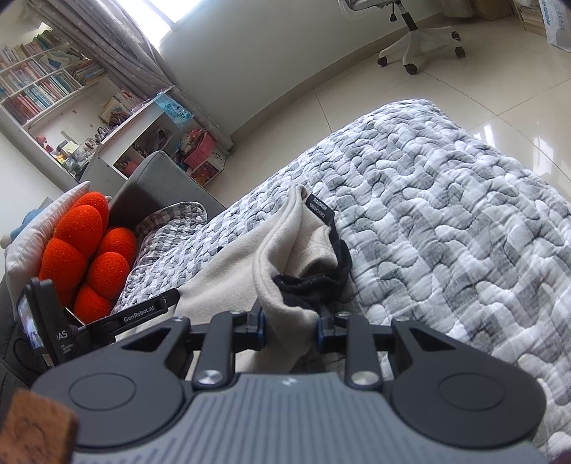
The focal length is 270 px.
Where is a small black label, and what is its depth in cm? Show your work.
Pixel: (314, 203)
Endpoints: (308, 197), (333, 221)
Apparent span = sqrt((333 - 308)^2 + (221 - 197)^2) = 35 px
Real span ≈ 2.7 cm
Distance from the camera = focal length * real span / apparent span = 270 * 2.7 / 35 = 20.8 cm
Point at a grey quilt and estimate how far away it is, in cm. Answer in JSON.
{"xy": [459, 240], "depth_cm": 14.1}
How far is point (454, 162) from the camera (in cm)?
17.6
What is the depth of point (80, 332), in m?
0.168
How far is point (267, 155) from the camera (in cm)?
153.3
